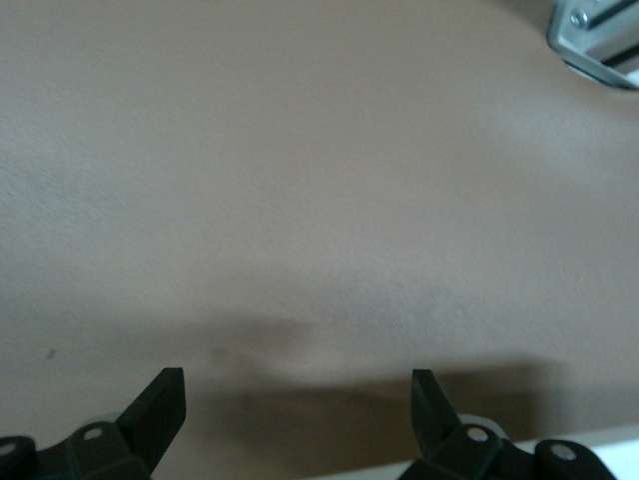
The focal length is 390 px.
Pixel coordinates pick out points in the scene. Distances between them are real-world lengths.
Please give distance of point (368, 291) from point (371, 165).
about 7.1 cm
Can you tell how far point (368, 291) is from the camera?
about 21.6 cm
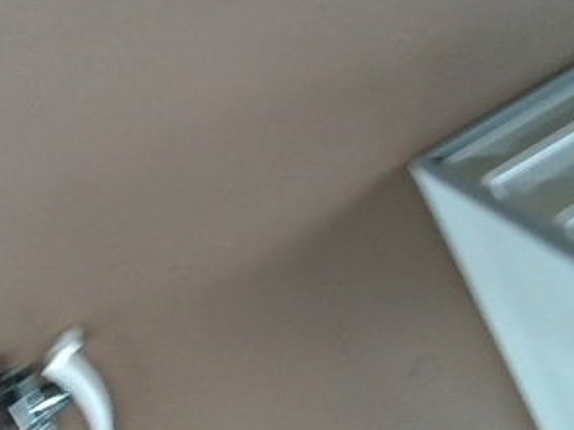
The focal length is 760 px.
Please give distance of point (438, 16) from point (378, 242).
about 16.3 cm
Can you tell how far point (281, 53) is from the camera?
about 50.0 cm
